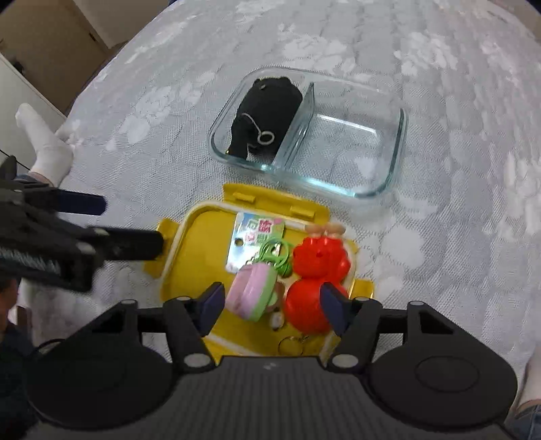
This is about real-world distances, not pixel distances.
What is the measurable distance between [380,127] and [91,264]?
312 millimetres

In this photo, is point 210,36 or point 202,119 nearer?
point 202,119

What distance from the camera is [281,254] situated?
0.232 m

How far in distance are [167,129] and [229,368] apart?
355mm

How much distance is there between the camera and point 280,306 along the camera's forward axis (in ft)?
0.685

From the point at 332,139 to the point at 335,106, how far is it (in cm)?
5.6

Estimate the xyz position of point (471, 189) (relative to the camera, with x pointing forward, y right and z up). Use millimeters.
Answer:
(227, 238, 48)

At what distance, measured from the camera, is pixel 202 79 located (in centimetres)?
34.7

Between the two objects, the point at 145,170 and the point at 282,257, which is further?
the point at 145,170

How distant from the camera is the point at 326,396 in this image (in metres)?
0.043

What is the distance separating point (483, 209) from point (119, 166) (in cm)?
49.5

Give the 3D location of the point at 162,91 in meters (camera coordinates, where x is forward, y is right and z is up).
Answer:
(0.356, -0.187, 0.236)

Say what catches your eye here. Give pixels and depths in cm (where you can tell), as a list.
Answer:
- green ring clip (279, 256)
- grey quilted bedspread (456, 102): 26.4 cm
- printed card (253, 237): 24.3 cm
- yellow lid (195, 257): 25.4 cm
- black pouch (265, 115): 23.2 cm
- red toy (316, 271): 18.6 cm

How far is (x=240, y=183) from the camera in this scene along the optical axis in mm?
254

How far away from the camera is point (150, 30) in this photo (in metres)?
0.479

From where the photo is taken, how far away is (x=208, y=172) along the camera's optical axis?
29.1 centimetres

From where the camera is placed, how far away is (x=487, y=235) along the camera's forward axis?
208 mm

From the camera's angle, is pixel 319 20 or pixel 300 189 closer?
pixel 300 189
